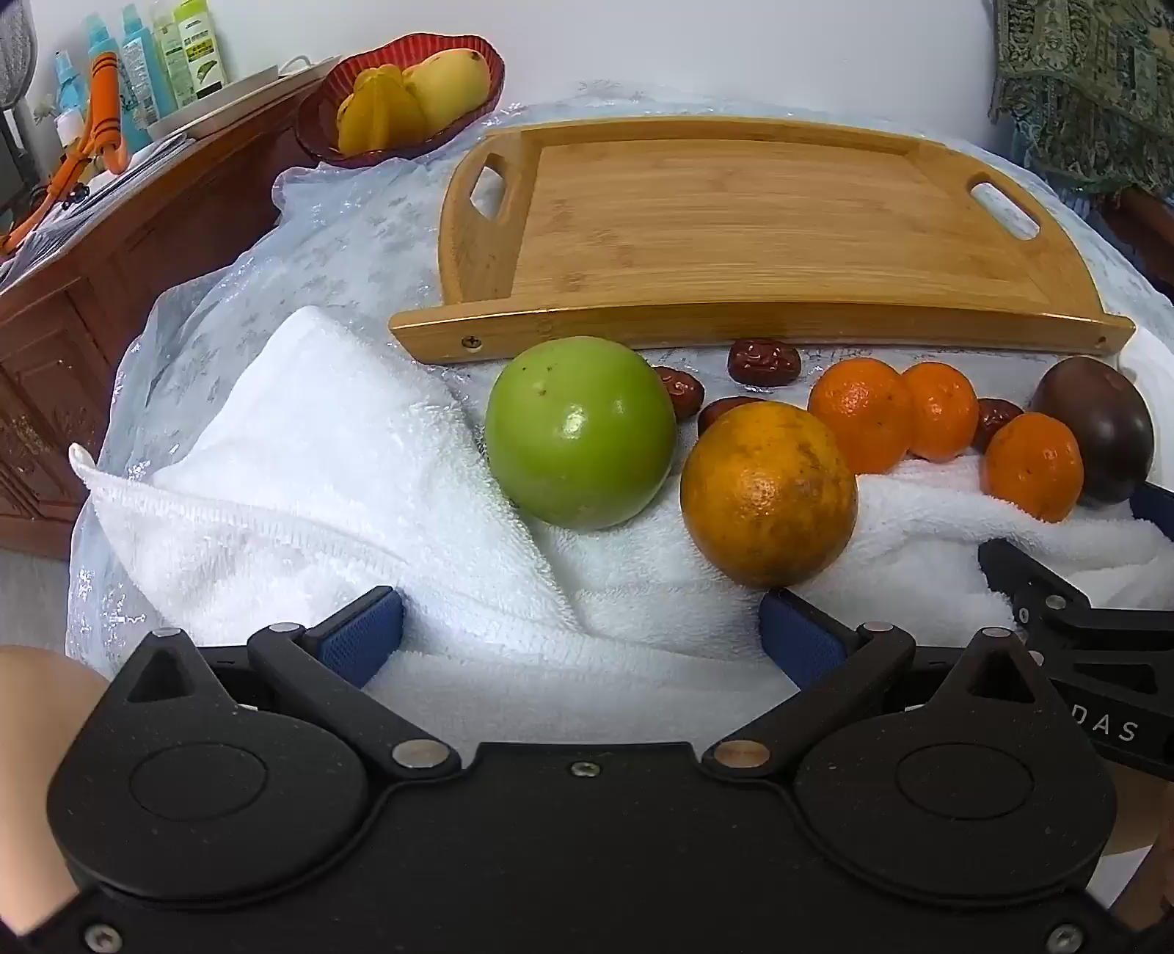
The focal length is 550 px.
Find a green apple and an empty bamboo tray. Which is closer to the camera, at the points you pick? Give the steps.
Green apple: at (580, 434), depth ≈ 14.3 cm
Empty bamboo tray: at (734, 221), depth ≈ 26.8 cm
Comparison: 14.3 < 26.8
Answer: green apple
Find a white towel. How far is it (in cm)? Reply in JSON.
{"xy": [309, 470], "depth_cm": 16.9}
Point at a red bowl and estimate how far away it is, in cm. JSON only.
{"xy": [400, 100], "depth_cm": 37.6}
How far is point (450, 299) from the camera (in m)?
0.212
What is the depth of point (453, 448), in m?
0.168
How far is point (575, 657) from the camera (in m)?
0.133
